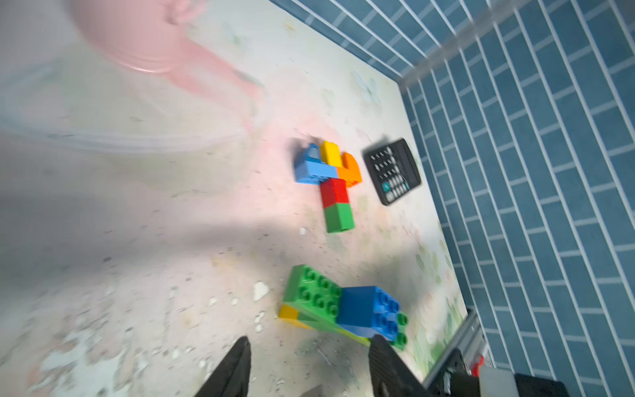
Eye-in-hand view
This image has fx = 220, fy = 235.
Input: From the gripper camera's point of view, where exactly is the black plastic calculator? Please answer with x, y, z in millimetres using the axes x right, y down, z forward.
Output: [179, -110, 502]
